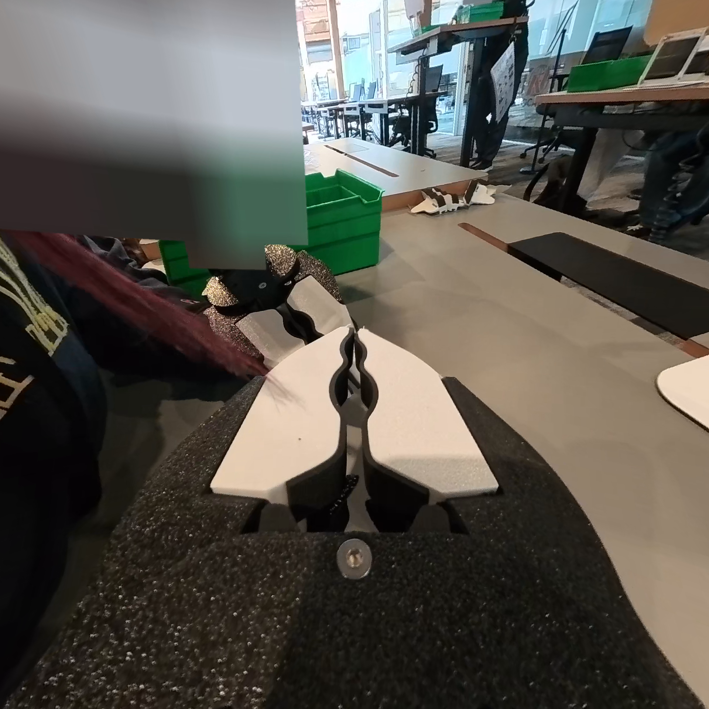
Operator: How far away from the viewer does the spot at <639, 256> sit?
Robot: 15.4 inches
Operator: How far does the black mat @ <613, 284> lie from the point of view of this shot?
Robot: 13.8 inches
Operator: How far is the spot at <328, 239> from me, looking through this camera?
Robot: 15.8 inches
Operator: Of the spot at <594, 17> and the spot at <63, 547>, which one is farther from the camera?
Robot: The spot at <594, 17>
